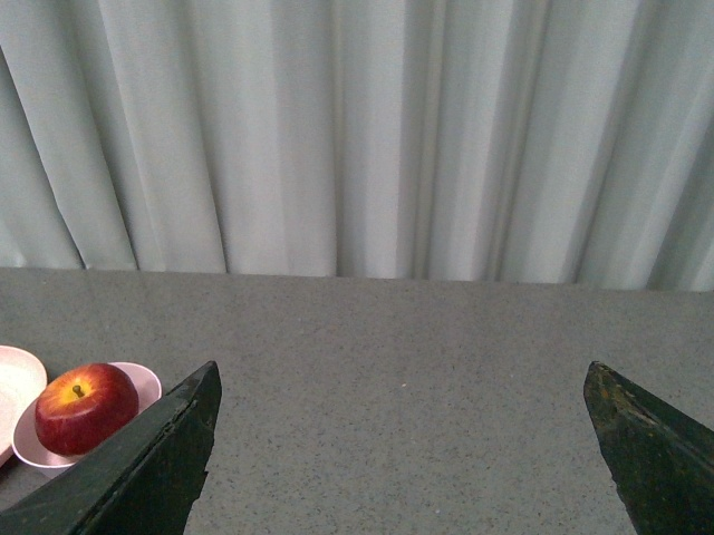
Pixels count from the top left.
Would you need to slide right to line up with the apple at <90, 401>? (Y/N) N.
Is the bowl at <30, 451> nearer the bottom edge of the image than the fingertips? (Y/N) Y.
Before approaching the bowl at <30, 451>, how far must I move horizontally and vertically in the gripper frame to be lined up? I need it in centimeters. In gripper coordinates, pointing the fingers straight at the bowl at <30, 451> calls for a shift of 29.3 centimeters left and 25.7 centimeters down.
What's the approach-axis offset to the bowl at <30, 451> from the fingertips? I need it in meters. Along the tool axis, the bowl at <30, 451> sits beyond the tool tip by 0.176 meters.
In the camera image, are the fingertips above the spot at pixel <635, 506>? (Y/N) Y.
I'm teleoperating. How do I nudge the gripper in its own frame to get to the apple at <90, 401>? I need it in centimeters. In the end effector's own frame, reaching the apple at <90, 401> takes a move of 23.3 centimeters left, 21.0 centimeters down and 19.0 centimeters forward.
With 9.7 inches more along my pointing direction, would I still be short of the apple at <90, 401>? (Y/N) N.
